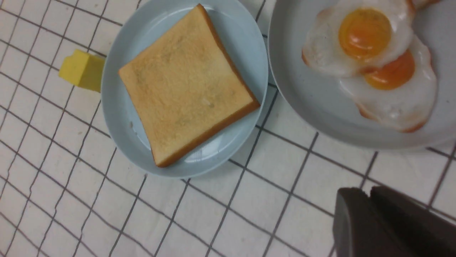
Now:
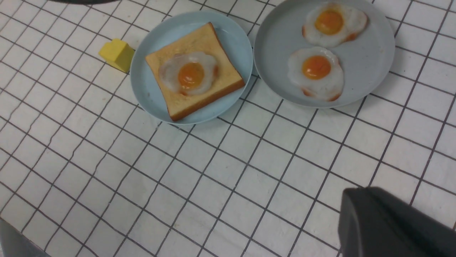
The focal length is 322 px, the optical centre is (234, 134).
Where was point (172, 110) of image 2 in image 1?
[158, 155]
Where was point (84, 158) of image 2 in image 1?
[68, 216]
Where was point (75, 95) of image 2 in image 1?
[49, 128]
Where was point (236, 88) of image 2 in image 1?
[247, 112]
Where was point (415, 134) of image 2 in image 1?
out of view
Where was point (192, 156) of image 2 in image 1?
[194, 218]
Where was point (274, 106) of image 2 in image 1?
[308, 137]
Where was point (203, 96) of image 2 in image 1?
[199, 131]
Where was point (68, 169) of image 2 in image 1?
[53, 229]
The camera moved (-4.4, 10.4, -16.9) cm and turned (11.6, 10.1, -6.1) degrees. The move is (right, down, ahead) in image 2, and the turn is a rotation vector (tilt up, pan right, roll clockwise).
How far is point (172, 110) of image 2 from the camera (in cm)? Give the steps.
In image 1: (158, 155)
Lens distortion: small
Without the rotation = (158, 155) rotated by (-11.6, -10.1, 6.1) degrees = (85, 213)
Parallax in y = 213 - 110 = 103 px
Pixels from centre = 213 - 134 = 79 px
Depth = (focal length * move down - pixels from centre * move ahead) / parallax = (322 * 10.4 - 79 * (-16.9)) / 103 = (3348.8 - (-1335.1)) / 103 = 4683.9 / 103 = 45.5 cm
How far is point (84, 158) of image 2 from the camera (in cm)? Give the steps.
In image 1: (68, 216)
Lens distortion: small
Without the rotation = (68, 216) rotated by (-11.6, -10.1, 6.1) degrees = (-43, 280)
Parallax in x = -43 - 84 = -127 px
Pixels from centre = -43 - 234 = -277 px
Depth = (focal length * move right - pixels from centre * move ahead) / parallax = (322 * (-4.4) - (-277) * (-16.9)) / (-127) = (-1416.8 - 4681.3) / (-127) = -6098.1 / (-127) = 48.0 cm
